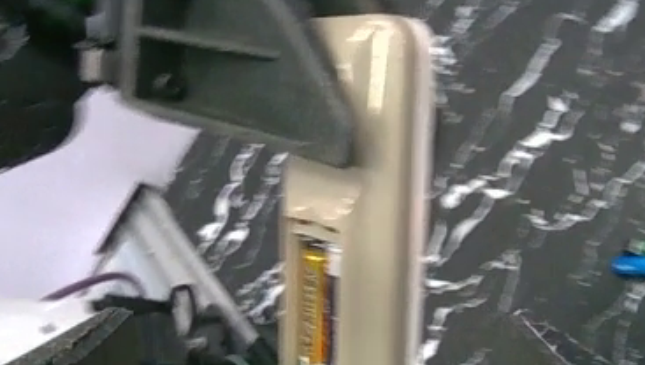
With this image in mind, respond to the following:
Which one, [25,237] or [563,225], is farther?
[25,237]

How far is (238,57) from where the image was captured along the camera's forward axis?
0.705ft

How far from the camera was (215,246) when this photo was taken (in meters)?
0.727

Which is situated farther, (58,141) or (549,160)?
(549,160)

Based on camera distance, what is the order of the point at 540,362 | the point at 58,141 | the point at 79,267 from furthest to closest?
the point at 79,267 > the point at 58,141 > the point at 540,362

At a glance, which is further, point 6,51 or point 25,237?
point 25,237

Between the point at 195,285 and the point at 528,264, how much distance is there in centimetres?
34.9

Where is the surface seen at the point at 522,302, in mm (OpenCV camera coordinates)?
(127, 76, 472)

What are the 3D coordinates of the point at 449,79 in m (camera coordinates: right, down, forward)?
(0.099, -0.079, 0.594)

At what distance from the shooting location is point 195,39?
217mm

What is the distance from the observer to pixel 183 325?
0.684 meters

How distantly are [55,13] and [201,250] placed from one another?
0.455 metres

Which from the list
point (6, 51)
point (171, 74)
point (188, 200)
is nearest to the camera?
point (171, 74)

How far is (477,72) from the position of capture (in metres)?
0.575

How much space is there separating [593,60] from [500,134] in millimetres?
79

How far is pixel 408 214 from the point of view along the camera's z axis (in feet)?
0.636

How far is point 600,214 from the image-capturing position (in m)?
0.459

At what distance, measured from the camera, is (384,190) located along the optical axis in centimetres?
19.2

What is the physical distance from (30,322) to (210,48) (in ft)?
1.104

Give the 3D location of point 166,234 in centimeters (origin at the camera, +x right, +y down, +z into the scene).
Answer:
(-16.1, 5.5, 79.7)

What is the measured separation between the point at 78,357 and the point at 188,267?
2.091ft

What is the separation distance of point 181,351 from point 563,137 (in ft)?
1.004

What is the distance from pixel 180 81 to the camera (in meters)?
0.232
